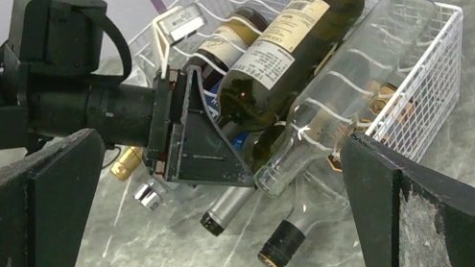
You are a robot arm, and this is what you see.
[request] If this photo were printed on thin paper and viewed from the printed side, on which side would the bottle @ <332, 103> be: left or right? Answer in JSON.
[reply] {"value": "right"}
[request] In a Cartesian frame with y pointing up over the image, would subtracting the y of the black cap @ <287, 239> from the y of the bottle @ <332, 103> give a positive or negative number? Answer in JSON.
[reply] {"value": "positive"}
